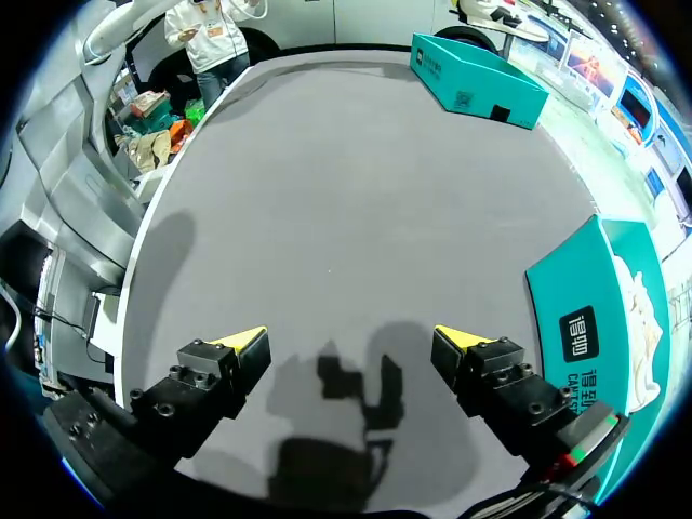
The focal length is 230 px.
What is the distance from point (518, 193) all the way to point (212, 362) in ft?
1.462

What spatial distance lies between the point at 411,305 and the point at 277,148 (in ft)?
1.105

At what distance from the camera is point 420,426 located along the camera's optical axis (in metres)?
0.174

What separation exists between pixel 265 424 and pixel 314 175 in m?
0.334

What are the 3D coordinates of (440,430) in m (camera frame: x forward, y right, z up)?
(0.169, 0.093, -0.190)

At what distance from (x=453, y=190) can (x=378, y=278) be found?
18.2cm

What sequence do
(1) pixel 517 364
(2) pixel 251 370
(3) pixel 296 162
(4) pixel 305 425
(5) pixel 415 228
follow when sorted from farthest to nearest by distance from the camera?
(3) pixel 296 162 > (5) pixel 415 228 > (4) pixel 305 425 > (2) pixel 251 370 > (1) pixel 517 364

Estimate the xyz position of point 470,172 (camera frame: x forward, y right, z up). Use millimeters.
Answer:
(334, 202, 128)

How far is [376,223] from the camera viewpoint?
0.944 ft

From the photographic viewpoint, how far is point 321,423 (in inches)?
7.09

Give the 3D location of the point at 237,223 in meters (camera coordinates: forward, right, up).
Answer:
(0.295, -0.160, 0.036)

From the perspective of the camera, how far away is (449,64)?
1.155 ft

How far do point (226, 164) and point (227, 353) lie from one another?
1.287 ft

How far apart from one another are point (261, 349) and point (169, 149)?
1939mm

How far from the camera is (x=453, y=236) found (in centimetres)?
27.6

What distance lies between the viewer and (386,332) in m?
0.225

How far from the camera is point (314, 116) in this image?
41.9 cm

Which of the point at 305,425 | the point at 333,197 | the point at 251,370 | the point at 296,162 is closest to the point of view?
the point at 251,370

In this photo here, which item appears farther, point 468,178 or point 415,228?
point 468,178

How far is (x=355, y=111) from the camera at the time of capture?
421 millimetres

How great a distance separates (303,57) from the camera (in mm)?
690

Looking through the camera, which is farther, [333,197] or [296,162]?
[296,162]

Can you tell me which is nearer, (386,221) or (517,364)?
(517,364)
